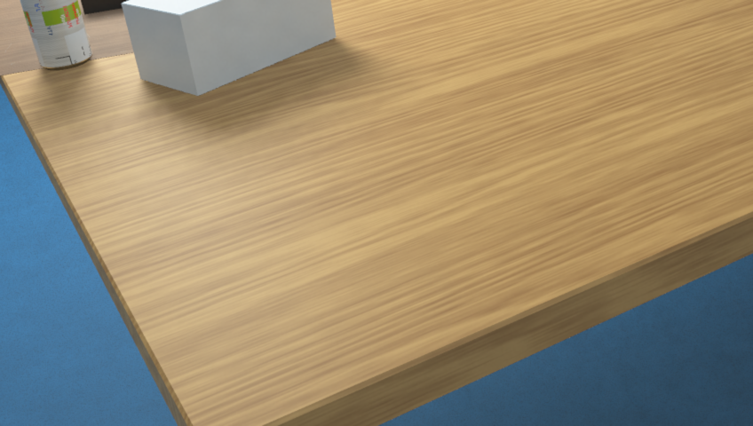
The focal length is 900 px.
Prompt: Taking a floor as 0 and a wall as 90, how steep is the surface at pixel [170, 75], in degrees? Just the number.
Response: 90

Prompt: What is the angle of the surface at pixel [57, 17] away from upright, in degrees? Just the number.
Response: 0

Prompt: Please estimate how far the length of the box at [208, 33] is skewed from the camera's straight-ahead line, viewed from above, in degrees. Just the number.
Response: 47

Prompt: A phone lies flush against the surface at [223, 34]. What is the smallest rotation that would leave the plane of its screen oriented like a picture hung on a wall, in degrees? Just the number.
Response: 0

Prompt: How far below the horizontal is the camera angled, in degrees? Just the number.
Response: 29

